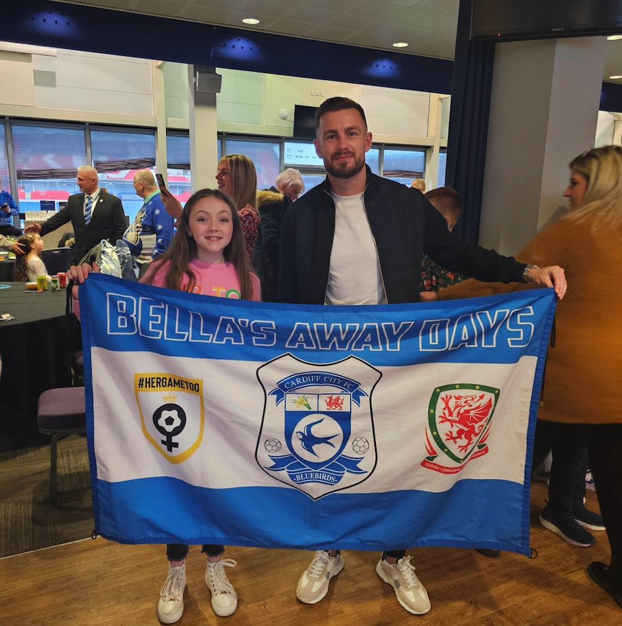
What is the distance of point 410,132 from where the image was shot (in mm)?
11836

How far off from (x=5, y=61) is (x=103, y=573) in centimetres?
924

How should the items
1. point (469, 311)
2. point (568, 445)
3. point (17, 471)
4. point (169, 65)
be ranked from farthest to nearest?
point (169, 65), point (17, 471), point (568, 445), point (469, 311)

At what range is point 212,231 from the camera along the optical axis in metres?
1.81

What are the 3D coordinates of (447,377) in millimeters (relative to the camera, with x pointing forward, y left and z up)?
(1623, -418, -197)

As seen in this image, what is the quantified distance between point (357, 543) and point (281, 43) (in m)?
5.17

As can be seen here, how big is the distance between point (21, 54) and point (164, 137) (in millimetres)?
2521

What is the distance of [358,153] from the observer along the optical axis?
1.73 metres

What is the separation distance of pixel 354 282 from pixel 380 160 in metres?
10.8

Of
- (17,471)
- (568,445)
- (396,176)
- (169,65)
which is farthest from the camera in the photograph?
(396,176)

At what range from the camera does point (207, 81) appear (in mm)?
7199

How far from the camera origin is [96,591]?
6.24ft

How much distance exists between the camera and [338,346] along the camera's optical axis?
5.16 ft

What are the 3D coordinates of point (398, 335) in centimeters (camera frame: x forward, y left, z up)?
(158, -26, -7)

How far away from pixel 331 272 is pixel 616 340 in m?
0.98

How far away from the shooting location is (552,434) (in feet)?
8.18

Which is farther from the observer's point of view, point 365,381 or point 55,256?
point 55,256

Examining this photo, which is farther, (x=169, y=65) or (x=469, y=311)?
(x=169, y=65)

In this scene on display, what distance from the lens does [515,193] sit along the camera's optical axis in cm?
288

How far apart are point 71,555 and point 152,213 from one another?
2.48 m

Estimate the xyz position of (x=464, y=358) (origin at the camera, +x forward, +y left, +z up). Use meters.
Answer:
(1.62, -0.47, -0.14)

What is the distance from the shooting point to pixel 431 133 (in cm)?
1191

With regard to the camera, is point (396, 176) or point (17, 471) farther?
point (396, 176)
